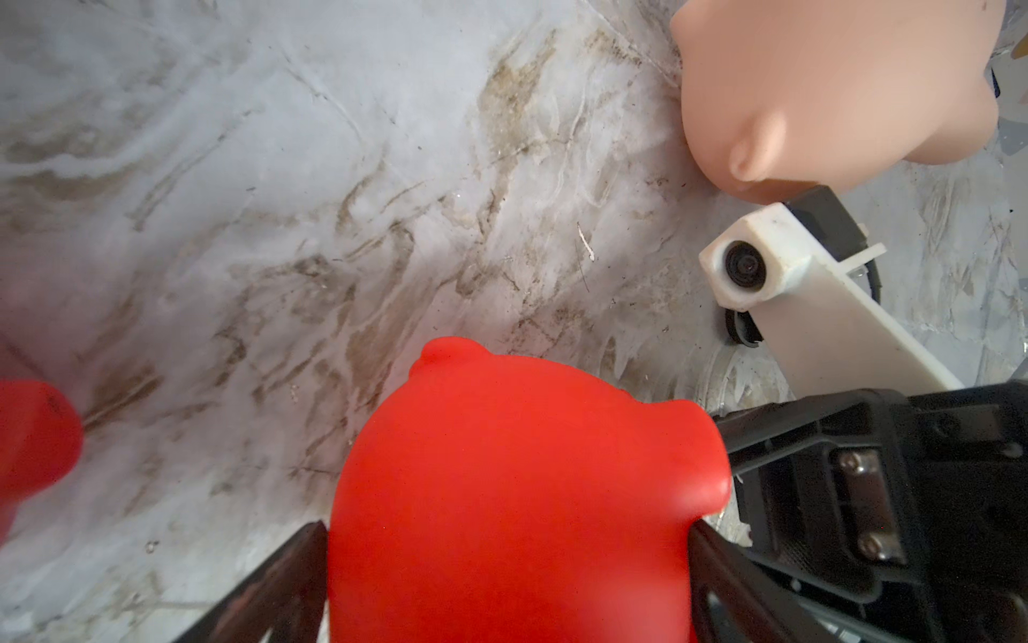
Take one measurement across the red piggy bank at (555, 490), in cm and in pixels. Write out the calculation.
Real span ≈ 9.4 cm
Edge pixels: (337, 490), (729, 490)
Apparent span = 729 - 337 = 392 px
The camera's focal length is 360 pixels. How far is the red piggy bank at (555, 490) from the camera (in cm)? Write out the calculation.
Distance = focal length · real span / apparent span = 360 · 9.4 / 392 = 8.6 cm
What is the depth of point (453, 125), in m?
0.156
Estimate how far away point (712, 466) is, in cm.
8.7
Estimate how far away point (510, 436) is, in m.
0.084
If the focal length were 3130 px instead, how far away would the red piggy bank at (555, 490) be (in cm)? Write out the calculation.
Distance = focal length · real span / apparent span = 3130 · 9.4 / 392 = 75.1 cm
